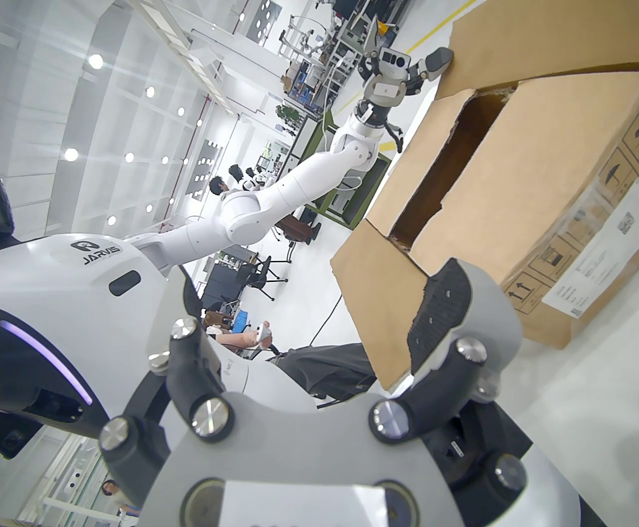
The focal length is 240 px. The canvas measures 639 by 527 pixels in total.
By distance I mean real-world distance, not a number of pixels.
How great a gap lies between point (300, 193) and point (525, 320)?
1.439 ft

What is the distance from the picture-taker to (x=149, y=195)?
19.104 feet

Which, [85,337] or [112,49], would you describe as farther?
[112,49]

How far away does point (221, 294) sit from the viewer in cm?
456.0

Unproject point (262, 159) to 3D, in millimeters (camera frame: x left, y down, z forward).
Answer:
(1062, -2413, 5882)

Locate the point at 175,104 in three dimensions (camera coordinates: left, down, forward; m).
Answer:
(2.995, -3.564, 5.424)

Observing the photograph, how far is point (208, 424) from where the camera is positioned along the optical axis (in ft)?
0.182

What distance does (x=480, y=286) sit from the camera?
77mm

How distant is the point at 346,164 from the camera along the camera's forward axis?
20.58 inches

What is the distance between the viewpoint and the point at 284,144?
5882 millimetres

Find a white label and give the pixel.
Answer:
[589, 270]

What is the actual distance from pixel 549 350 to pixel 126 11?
6187mm

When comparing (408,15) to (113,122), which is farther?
(113,122)

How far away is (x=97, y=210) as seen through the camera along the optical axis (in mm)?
4633

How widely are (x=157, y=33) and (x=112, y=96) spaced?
5.069 feet

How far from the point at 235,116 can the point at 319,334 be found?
6.255 meters

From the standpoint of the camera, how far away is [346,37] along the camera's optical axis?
4584 millimetres

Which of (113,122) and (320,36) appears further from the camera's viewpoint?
(320,36)
